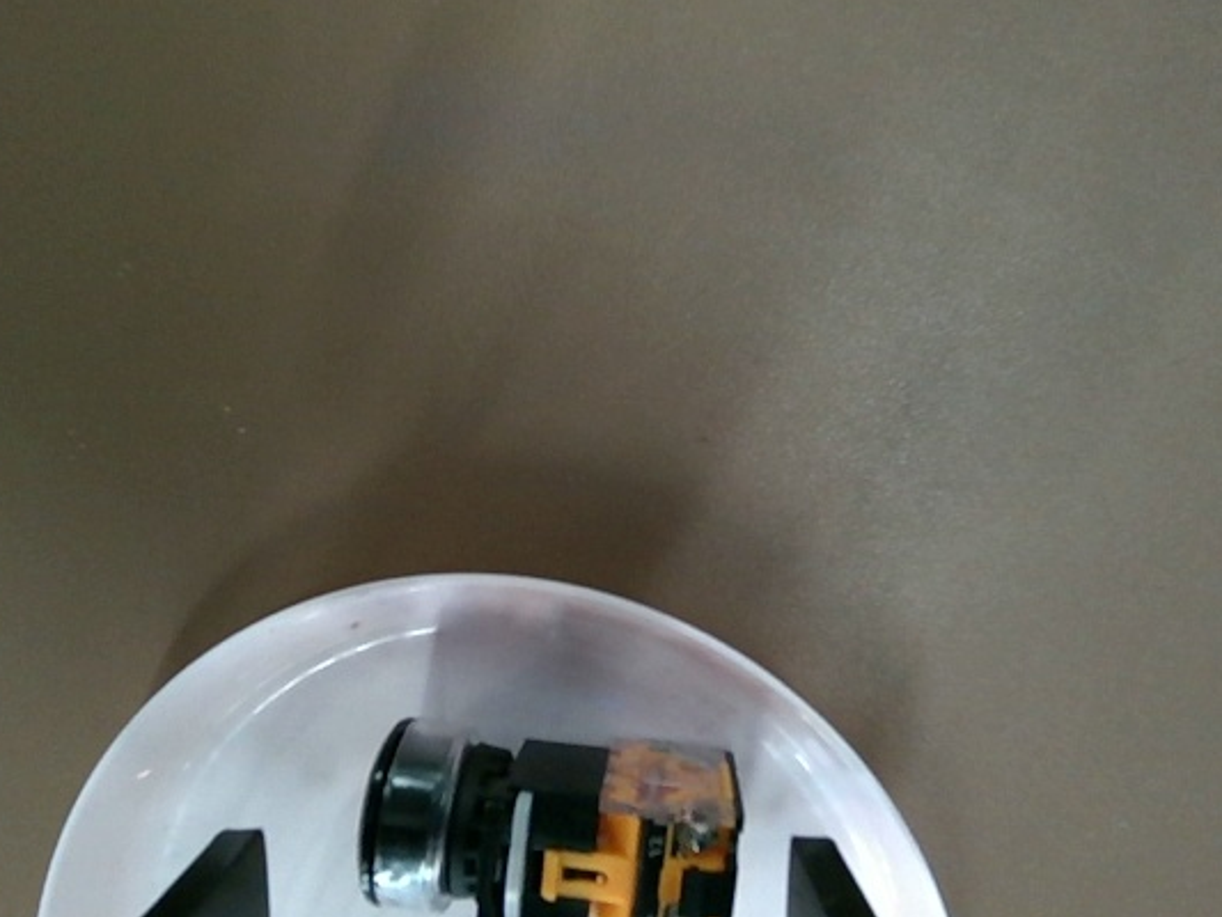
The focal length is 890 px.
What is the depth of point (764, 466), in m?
0.177
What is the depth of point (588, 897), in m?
0.150
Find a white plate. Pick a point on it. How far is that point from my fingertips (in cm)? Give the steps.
Where the fingertips would meet: at (536, 858), depth: about 16.4 cm
White plate: at (264, 732), depth: about 18.4 cm
Ahead = object depth - fingertip depth = 18.4 - 16.4 = 2.0 cm
Right of the fingertips: about -5.8 cm
Down from the fingertips: about -1.9 cm
Distance = sqrt(ahead^2 + right^2 + down^2) = sqrt(2.0^2 + (-5.8)^2 + (-1.9)^2) = 6.4 cm
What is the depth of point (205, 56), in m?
0.178
